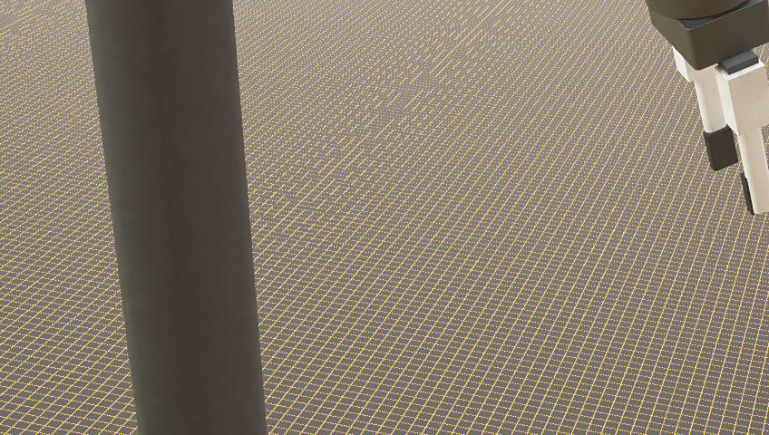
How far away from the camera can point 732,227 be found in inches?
72.69

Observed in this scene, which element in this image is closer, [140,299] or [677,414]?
[140,299]

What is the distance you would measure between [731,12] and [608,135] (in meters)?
1.096

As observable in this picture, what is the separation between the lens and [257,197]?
73.29 inches

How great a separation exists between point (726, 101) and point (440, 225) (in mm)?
787

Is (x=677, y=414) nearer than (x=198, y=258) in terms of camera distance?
No

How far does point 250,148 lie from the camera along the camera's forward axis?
200.4cm

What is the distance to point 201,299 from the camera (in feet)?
2.376

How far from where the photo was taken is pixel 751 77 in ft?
3.374

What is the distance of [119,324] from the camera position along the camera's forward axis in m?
1.554

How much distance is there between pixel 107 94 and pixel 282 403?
772 mm

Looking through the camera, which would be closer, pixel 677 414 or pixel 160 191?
pixel 160 191

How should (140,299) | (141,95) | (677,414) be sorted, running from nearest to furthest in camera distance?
(141,95) < (140,299) < (677,414)

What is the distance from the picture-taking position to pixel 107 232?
1.751 meters

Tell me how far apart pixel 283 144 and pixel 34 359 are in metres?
0.607

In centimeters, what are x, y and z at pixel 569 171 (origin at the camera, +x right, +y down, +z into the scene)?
(21.7, -5.4, 198.2)

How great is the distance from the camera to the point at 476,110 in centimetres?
217.5

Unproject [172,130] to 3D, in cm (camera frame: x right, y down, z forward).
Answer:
(-8.6, -3.5, 68.5)

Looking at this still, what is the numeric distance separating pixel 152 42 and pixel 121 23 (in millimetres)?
14

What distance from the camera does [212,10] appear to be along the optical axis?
67.4cm

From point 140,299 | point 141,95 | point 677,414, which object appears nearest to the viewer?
point 141,95

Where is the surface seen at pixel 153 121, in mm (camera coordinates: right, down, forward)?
(-94, -39, 684)
